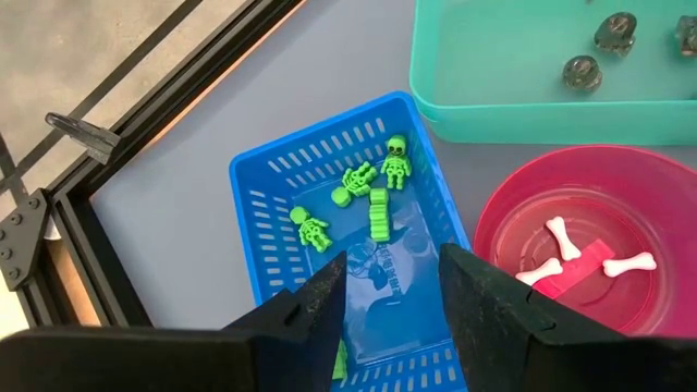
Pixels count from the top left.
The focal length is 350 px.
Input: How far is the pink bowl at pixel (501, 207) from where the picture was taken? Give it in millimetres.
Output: 195 millimetres.
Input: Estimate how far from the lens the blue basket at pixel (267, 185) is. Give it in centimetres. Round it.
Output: 23 centimetres.
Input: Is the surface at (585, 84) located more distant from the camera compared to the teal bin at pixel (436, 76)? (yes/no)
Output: No.
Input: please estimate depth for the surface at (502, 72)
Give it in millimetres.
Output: 238 millimetres.
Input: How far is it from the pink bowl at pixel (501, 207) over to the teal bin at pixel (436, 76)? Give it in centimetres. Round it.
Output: 11 centimetres.
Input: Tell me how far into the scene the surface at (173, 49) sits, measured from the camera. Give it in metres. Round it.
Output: 1.34 metres.
